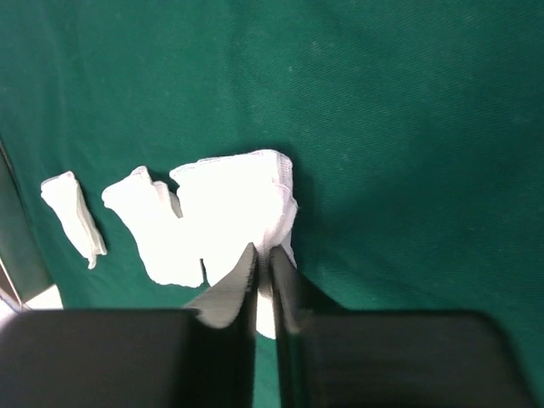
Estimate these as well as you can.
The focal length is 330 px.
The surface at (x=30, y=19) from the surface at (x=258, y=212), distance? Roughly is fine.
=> They're about 20 centimetres apart.
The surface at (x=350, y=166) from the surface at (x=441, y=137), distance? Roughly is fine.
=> They're about 3 centimetres apart.
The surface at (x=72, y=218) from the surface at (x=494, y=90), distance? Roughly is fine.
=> They're about 28 centimetres apart.
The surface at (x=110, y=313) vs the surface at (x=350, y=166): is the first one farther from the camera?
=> no
